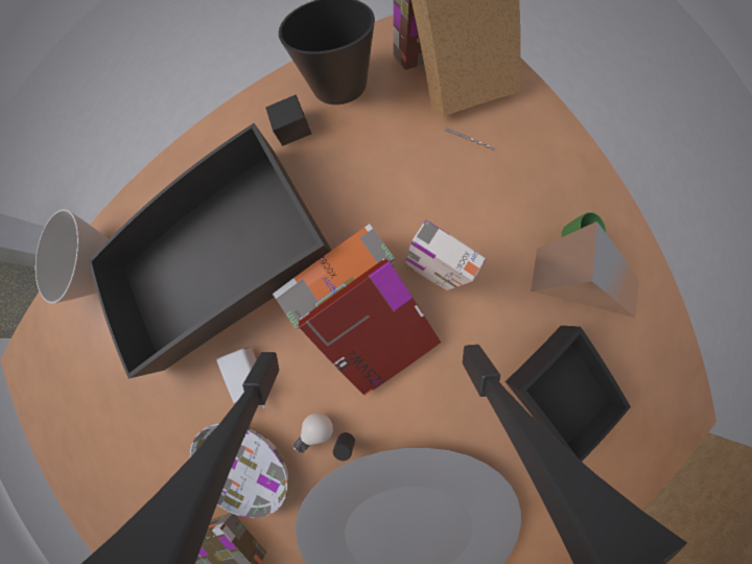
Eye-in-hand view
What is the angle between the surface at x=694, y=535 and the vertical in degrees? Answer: 0 deg
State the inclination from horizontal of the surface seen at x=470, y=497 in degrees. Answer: 18 deg
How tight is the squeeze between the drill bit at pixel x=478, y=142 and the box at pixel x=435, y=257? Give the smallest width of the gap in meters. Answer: 0.136 metres
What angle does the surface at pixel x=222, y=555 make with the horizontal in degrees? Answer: 0 deg
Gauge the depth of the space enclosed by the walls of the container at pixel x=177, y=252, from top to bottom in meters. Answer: 0.059 metres
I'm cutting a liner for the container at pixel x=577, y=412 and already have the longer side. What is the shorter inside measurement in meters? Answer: 0.074 metres
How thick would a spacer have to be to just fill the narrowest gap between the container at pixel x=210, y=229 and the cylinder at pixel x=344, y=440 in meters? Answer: 0.150 metres
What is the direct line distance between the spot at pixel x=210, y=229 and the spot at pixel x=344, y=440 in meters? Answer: 0.256 metres
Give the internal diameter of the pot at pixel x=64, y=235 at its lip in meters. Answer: 0.110 metres
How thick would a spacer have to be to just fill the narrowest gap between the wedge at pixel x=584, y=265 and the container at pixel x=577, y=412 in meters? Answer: 0.027 metres
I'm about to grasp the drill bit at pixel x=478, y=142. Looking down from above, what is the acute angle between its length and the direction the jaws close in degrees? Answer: 25 deg
